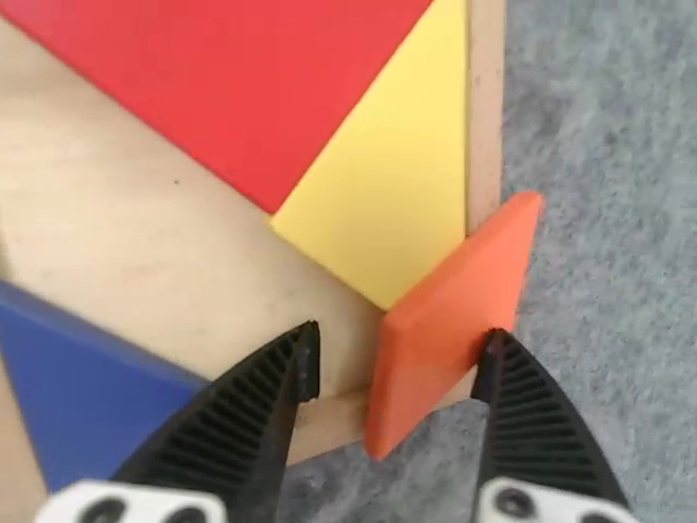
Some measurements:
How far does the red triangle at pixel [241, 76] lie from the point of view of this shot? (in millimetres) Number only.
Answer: 99
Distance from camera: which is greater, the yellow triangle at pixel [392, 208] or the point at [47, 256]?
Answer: yellow triangle at pixel [392, 208]
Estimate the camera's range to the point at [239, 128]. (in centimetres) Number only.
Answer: 10.1
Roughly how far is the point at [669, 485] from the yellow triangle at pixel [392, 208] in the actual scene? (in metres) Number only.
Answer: 0.215
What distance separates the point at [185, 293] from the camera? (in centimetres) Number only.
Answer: 11.4
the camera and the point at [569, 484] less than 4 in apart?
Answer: Yes
